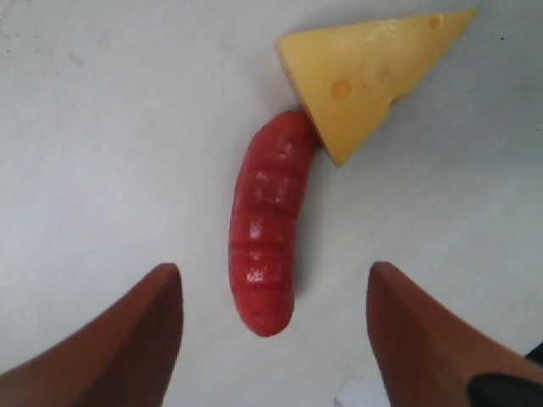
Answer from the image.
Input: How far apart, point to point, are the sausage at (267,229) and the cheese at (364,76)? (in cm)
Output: ~6.6 cm
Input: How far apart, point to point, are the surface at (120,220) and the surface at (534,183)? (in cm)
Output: ~19.1 cm
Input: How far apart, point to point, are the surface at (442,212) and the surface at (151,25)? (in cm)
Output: ~15.1 cm
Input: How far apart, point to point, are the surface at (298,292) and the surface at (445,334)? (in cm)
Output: ~12.5 cm
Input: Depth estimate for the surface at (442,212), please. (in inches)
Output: Approximately 7.7 in.
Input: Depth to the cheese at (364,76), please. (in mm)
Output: It's about 147 mm away.
